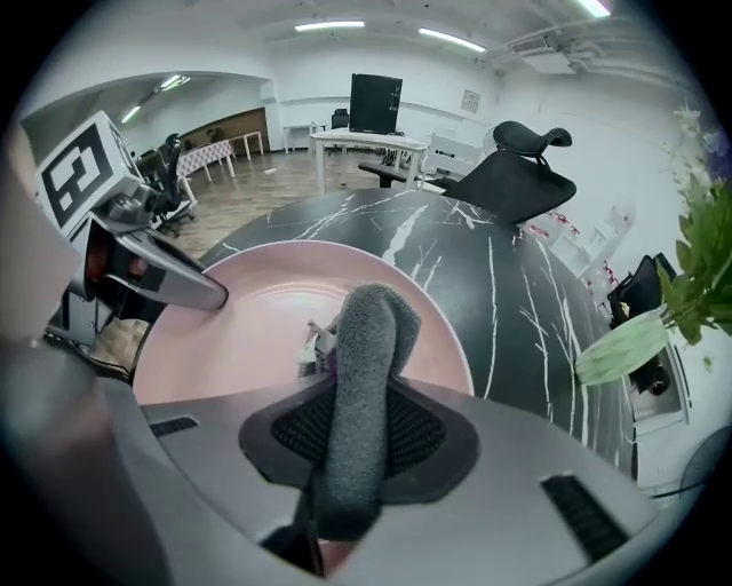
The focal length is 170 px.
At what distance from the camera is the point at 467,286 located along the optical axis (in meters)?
0.19

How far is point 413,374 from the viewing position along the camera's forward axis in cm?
11.9

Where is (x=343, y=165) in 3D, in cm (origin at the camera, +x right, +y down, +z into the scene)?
(-35.1, -193.2, 231.8)

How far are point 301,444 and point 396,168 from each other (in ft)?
8.73

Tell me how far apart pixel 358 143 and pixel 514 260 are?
1.30m

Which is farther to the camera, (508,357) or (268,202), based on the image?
(268,202)

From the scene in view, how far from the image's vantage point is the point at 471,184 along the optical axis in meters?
0.60

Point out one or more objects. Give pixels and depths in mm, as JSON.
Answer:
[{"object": "plate", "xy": [247, 331], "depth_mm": 134}, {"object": "grey cloth", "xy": [360, 378], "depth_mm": 89}]

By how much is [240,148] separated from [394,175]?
5.84 metres

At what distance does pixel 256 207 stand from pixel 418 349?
237.8 centimetres

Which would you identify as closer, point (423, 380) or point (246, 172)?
point (423, 380)

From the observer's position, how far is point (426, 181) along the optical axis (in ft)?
4.35

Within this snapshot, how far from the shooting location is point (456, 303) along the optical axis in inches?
6.95

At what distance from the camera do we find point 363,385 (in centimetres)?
8.7

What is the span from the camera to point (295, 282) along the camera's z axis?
16.7 cm

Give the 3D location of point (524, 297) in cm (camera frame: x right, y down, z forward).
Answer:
(22.4, 0.9, 19.4)

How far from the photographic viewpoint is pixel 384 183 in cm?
81.0

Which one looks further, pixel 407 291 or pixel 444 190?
pixel 444 190
